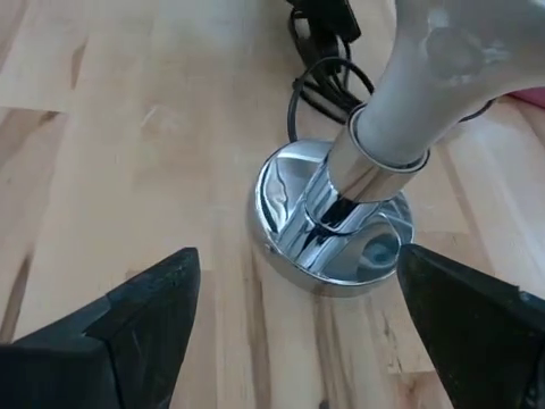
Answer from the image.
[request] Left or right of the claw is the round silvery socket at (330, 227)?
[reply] I'm going with right.
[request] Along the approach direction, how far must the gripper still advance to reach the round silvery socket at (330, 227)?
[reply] Still 3.2 inches.
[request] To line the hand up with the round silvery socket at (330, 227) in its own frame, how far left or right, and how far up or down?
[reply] You'd move 0.9 inches to the right and 0.9 inches down.
